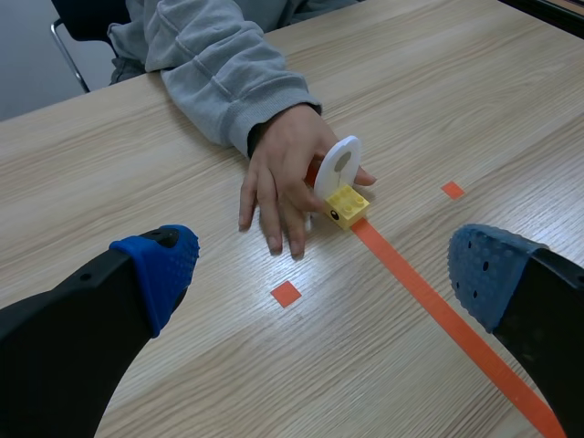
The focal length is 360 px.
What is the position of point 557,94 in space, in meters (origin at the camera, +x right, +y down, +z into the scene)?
(0.356, -0.179, 0.480)

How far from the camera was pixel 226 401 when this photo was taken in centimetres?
27.1

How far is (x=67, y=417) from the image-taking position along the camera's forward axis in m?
0.070

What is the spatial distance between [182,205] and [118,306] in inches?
12.01

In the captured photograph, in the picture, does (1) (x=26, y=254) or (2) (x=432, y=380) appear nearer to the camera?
(2) (x=432, y=380)

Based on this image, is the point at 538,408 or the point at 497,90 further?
the point at 497,90

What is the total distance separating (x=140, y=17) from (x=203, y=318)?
1.460 feet

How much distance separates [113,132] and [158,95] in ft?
0.271

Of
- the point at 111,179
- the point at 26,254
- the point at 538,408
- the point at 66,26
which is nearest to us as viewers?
the point at 538,408

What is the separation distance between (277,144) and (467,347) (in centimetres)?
25.0

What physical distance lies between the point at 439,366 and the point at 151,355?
0.764 ft

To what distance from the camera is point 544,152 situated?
0.420 meters

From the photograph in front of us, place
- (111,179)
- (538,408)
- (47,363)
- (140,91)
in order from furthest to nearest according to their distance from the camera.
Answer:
(140,91), (111,179), (538,408), (47,363)

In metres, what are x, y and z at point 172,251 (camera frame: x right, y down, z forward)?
(-0.034, 0.007, 0.099)

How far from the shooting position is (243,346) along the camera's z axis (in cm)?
29.4

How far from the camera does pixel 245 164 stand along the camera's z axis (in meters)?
0.405

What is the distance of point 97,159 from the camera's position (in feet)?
1.344

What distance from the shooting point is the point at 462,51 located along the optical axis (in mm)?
535

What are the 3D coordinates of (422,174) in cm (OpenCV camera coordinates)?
(14.2, -5.8, 39.9)

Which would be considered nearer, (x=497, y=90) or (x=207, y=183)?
(x=207, y=183)

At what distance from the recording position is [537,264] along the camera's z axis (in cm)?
8.0

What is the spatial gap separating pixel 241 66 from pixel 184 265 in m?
0.331

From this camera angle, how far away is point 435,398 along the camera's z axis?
0.273m
